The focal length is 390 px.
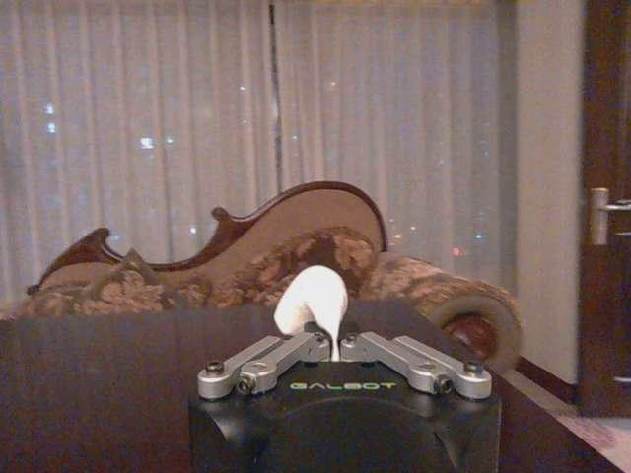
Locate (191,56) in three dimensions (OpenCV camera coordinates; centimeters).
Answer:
(-74.3, -113.3, 238.1)

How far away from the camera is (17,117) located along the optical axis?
91.17 inches

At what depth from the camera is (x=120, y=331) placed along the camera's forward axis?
0.529 meters

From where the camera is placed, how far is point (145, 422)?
12.23 inches

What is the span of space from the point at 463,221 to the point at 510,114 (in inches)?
30.98

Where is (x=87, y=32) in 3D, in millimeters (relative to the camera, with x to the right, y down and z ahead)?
(-1359, -1255, 2315)

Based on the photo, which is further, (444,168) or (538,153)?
(444,168)

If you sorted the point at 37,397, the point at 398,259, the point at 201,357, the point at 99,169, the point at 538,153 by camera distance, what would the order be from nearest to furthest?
the point at 37,397, the point at 201,357, the point at 398,259, the point at 538,153, the point at 99,169

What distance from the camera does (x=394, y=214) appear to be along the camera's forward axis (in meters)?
2.601

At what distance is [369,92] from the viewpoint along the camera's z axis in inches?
99.79

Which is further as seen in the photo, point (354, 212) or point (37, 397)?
point (354, 212)

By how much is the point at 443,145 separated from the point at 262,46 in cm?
134.1

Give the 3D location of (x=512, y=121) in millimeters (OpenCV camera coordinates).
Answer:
(1365, -798, 2607)

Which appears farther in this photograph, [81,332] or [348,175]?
[348,175]

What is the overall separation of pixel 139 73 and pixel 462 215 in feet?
7.476

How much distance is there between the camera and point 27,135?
2328mm

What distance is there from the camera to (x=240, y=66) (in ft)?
7.917

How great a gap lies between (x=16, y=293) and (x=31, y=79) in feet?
4.317

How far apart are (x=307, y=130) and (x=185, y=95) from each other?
787 millimetres

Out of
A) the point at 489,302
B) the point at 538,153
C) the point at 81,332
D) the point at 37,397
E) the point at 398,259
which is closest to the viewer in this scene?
the point at 37,397

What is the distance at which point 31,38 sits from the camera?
2.290 m

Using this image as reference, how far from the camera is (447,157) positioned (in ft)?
8.537

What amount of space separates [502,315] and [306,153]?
5.711ft
